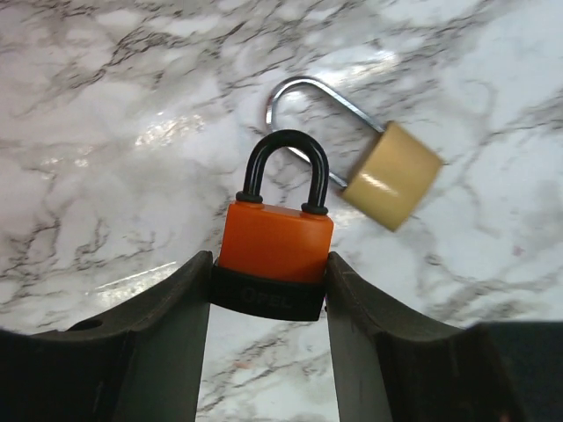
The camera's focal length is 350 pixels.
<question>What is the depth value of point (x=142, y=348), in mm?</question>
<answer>69</answer>
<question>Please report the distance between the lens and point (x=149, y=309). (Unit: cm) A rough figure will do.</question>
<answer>8</answer>
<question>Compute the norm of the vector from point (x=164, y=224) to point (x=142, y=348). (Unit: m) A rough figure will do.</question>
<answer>0.15</answer>
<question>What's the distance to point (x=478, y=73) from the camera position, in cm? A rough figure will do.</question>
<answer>22</answer>
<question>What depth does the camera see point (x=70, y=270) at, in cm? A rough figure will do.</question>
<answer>21</answer>
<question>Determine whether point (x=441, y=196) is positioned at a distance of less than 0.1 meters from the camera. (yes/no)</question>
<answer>no</answer>
